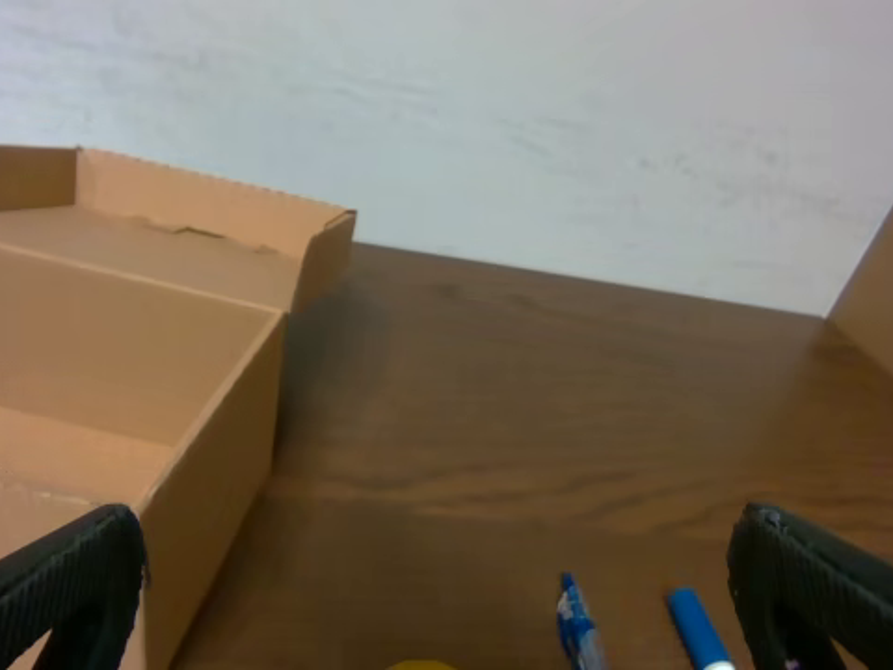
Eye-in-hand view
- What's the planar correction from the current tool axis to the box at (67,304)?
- Left: 18 cm, down: 4 cm
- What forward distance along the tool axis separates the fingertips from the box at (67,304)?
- Approximately 20 cm
